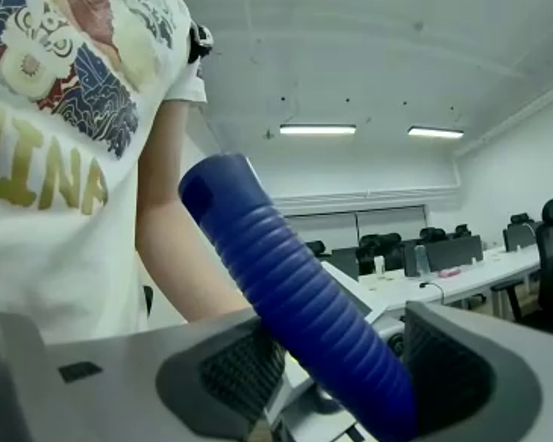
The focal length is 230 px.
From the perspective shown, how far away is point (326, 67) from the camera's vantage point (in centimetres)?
291.4

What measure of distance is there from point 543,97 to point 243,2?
484.9 centimetres

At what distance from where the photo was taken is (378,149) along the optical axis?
475.2cm

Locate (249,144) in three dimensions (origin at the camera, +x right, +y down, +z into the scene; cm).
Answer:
(-65.7, -169.1, 505.5)

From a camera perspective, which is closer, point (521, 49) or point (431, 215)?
point (521, 49)

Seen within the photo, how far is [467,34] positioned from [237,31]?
3.177 m

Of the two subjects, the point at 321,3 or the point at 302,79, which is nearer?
the point at 321,3

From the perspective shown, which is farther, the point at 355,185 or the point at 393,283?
the point at 355,185

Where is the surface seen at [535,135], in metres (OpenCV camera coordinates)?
(4.534, -1.456, 2.192)

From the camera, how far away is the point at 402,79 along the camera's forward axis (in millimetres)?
2915

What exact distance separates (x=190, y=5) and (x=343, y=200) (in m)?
4.287

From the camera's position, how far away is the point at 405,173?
4664 millimetres

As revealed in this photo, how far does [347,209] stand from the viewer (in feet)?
16.083

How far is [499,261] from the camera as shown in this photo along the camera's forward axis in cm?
140.7

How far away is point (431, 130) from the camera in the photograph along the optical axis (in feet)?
10.838

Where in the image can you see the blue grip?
(306,311)

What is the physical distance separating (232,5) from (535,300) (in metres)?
5.548

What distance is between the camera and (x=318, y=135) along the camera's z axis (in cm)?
482.7
